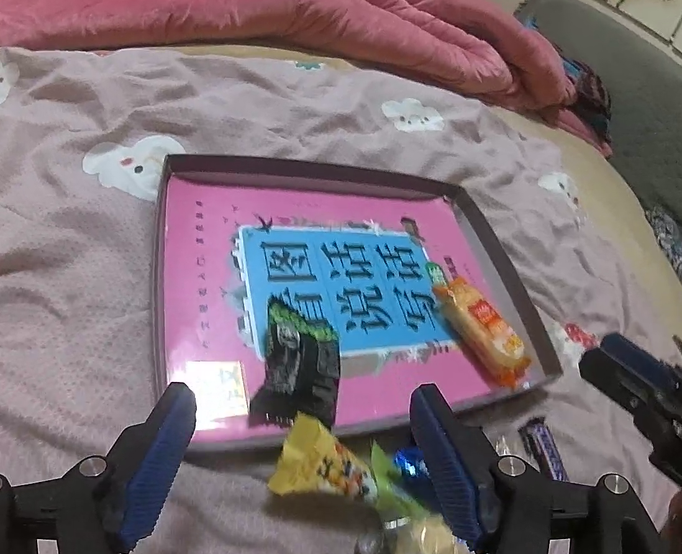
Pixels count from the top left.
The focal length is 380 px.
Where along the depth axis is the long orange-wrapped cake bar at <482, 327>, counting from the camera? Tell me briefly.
Roughly 28.2 cm from the viewpoint.
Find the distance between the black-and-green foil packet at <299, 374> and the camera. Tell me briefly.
I'd say 20.9 cm.
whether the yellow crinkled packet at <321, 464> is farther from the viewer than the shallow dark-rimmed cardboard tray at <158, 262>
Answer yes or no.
No.
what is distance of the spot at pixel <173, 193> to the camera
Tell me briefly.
The camera is 27.9 cm from the spot at pixel <173, 193>.
